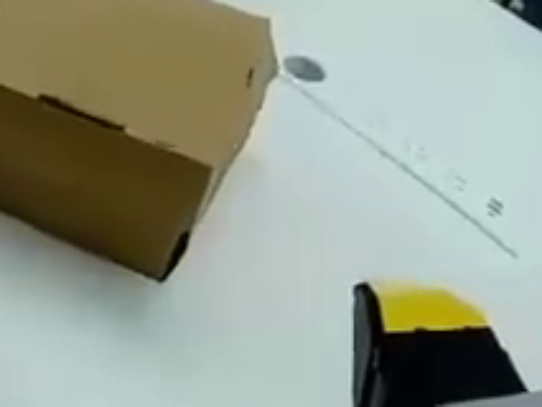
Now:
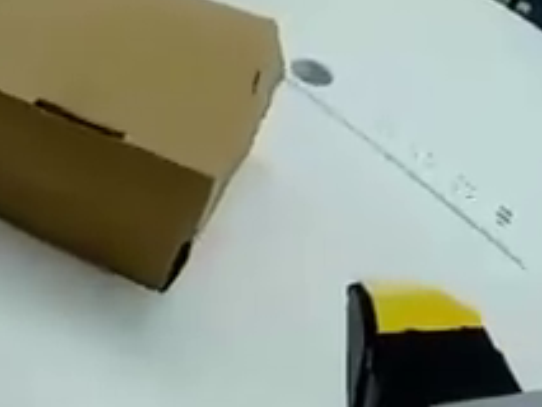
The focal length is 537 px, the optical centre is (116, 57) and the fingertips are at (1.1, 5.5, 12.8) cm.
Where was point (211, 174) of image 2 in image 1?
[209, 163]
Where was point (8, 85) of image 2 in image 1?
[12, 80]
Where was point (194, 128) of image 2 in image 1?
[193, 120]
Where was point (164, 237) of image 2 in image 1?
[163, 227]
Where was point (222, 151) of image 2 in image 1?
[220, 142]
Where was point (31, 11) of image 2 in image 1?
[32, 10]
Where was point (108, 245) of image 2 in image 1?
[110, 236]
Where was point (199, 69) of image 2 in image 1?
[196, 66]
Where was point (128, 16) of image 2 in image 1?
[126, 15]
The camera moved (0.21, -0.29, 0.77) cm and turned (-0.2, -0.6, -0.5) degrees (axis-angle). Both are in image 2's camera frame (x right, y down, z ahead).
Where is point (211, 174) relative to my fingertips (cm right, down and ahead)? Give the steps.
Match in image 1: (209, 163)
Lens distortion: too large to triangulate
Depth ≈ 20.0 cm
Right of the camera ≈ 3.6 cm
Down from the camera ≈ 4.5 cm
From the fingertips = (right, down, depth) − fingertips = (3.6, 4.5, 20.0) − (1.1, 5.5, 12.8) = (2.5, -1.0, 7.2) cm
If I closed now, would that point be between the fingertips? no
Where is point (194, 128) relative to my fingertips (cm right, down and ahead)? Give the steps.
Match in image 1: (193, 120)
Lens distortion: small
Without the rotation = (193, 120) rotated by (0.2, 0.6, 0.5) degrees = (198, 119)
Disparity in y = 119 − 128 = -9 px, too small to triangulate
Depth ≈ 22.2 cm
Right of the camera = (x − centre x) × depth / focal length = (194 − 116) × 22.2 / 537 = 3.2 cm
Down from the camera = (y − centre y) × depth / focal length = (128 − 57) × 22.2 / 537 = 2.9 cm
From the fingertips = (right, down, depth) − fingertips = (3.2, 2.9, 22.2) − (1.1, 5.5, 12.8) = (2.1, -2.6, 9.4) cm
If I closed now, would that point be between the fingertips? no
